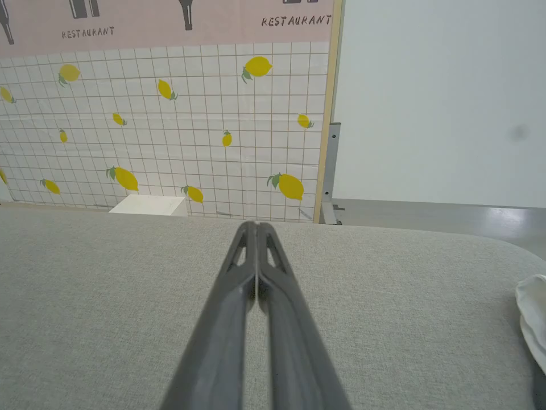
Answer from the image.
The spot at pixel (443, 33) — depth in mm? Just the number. 840
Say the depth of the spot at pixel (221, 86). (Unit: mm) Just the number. 799
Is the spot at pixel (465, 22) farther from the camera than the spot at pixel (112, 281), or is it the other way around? spot at pixel (465, 22)
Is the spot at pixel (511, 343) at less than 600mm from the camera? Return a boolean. True
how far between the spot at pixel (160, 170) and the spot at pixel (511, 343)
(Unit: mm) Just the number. 948
